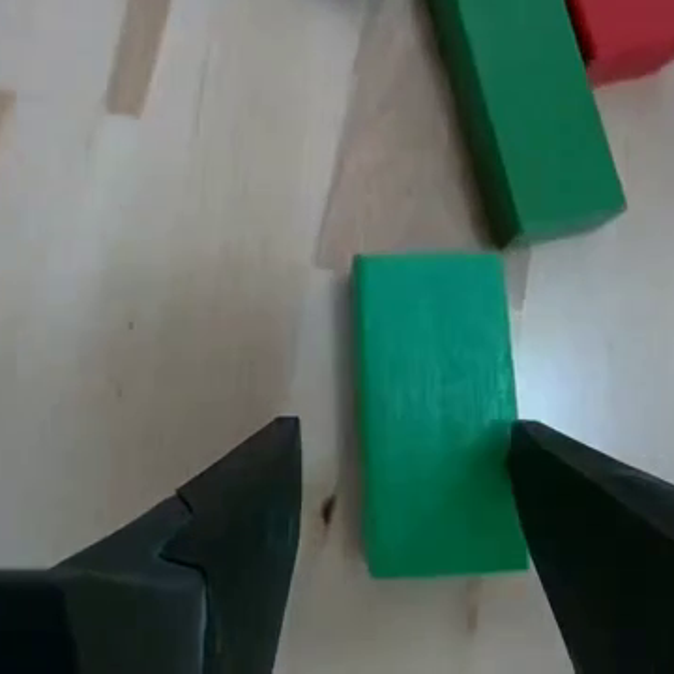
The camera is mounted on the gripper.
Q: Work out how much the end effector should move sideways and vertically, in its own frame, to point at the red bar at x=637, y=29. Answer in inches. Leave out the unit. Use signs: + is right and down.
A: [+1.8, -2.9]
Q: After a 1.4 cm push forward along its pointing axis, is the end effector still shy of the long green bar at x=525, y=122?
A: yes
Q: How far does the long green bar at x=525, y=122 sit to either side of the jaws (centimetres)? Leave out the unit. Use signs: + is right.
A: +2.2
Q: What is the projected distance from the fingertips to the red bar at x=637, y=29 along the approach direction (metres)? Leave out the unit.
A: 0.044
